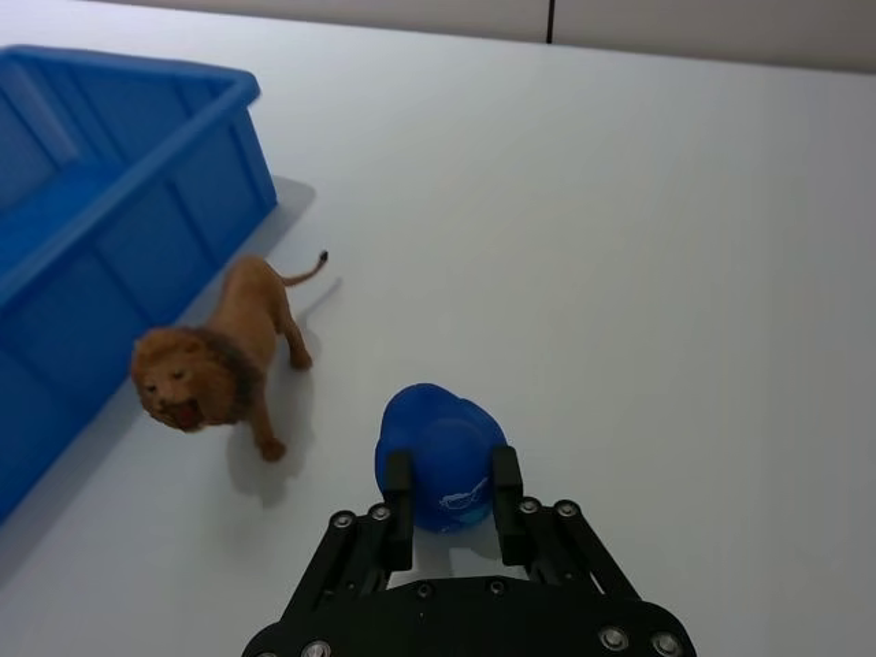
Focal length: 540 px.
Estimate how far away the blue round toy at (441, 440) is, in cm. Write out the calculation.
Real size ≈ 4.4 cm
Endpoints: (422, 527), (452, 392)
Apparent size = √((452 - 422)² + (527 - 392)²) = 138 px
Depth = focal length × real size / apparent size = 540 × 4.4 / 138 = 17.2 cm
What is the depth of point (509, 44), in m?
0.419
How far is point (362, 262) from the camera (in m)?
0.278
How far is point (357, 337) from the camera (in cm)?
24.7
